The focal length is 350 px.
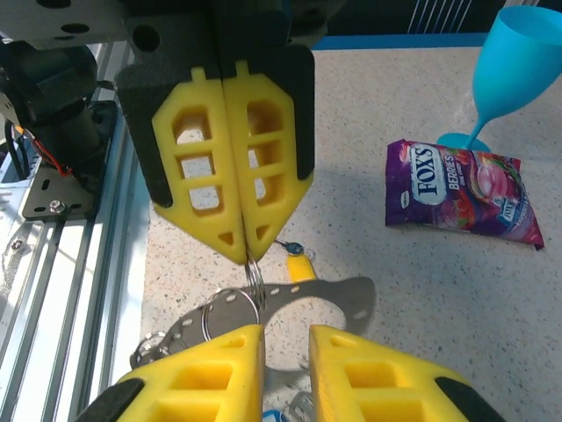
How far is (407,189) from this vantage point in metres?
0.389

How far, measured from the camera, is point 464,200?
0.368 m

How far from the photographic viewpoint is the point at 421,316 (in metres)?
0.315

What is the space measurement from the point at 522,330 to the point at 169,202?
348 millimetres

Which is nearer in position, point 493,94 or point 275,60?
point 275,60

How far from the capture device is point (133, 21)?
0.273 ft

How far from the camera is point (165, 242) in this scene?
34.7 cm

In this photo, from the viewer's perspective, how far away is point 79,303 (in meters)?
0.304

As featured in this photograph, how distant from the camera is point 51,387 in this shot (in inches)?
10.31

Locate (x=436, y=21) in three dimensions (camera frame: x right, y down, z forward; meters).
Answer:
(0.314, -0.392, 0.692)

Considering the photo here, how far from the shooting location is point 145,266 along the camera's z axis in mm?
331

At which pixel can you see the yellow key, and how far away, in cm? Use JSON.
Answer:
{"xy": [301, 265], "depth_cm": 33.4}

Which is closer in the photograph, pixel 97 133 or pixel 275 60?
pixel 275 60

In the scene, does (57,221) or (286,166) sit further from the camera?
(57,221)

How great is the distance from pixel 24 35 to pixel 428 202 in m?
0.360

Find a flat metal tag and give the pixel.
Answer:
(338, 297)

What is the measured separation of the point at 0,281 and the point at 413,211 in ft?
1.338

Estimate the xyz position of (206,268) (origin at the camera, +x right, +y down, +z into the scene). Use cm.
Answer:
(-7.3, 5.2, 33.2)

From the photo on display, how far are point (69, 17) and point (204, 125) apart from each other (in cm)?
4.0
